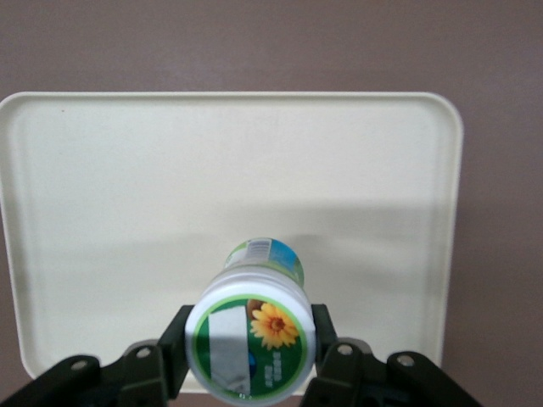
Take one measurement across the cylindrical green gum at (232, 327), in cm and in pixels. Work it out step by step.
Actual size ≈ 5.0 cm
Edge pixels: (185, 336), (312, 313)
Size in pixels = √((312 - 185)² + (336 - 313)²) = 129 px
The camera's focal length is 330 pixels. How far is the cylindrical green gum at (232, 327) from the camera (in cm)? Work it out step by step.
Depth = focal length × actual size / size in pixels = 330 × 5.0 / 129 = 12.8 cm
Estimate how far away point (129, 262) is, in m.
0.292
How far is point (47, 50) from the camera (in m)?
0.266
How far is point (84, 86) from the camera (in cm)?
27.0
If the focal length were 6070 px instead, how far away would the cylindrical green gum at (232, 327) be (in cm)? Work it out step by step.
Depth = focal length × actual size / size in pixels = 6070 × 5.0 / 129 = 235.3 cm
